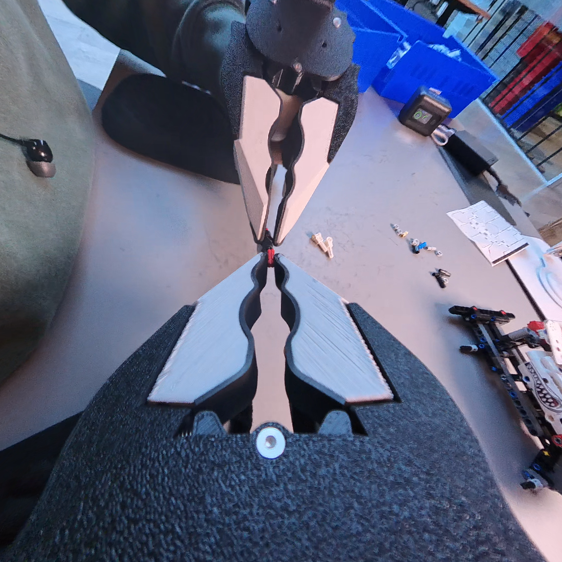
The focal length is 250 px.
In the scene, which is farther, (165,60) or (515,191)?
(515,191)

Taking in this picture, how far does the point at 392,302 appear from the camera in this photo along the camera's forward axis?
27.8 cm

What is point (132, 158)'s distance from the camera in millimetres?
243

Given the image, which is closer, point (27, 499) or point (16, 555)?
point (16, 555)

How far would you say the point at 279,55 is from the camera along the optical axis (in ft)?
0.520

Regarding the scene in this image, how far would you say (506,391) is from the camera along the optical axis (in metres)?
0.276

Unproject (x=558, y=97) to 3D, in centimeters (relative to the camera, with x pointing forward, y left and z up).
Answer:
(337.8, -357.9, 237.4)

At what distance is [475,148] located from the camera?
1.782 feet

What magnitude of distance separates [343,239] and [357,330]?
8.93 inches

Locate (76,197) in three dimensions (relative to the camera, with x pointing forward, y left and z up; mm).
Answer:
(185, 154, 63)

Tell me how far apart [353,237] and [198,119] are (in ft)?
0.721

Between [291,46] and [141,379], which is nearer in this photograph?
[141,379]

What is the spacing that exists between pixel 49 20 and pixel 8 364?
211.0cm

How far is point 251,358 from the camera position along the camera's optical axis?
0.074 meters

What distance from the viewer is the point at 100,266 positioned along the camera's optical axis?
18.4 cm

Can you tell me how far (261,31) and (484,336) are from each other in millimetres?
346

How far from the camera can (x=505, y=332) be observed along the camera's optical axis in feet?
1.067

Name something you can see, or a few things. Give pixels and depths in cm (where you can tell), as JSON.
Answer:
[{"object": "paper sheet", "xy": [486, 231], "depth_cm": 42.9}, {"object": "red pin", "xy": [270, 254]}]
